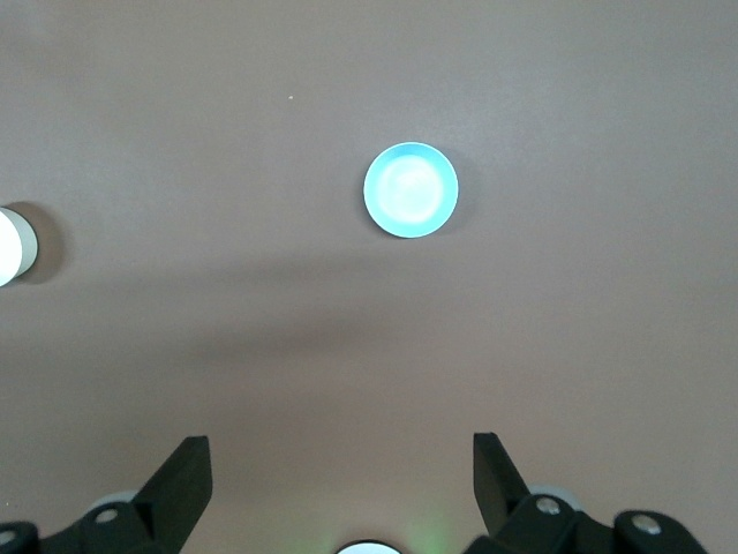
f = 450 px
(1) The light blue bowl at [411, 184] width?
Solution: My estimate is 12.2 centimetres.
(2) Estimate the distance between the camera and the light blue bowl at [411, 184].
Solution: Its depth is about 60.5 centimetres.
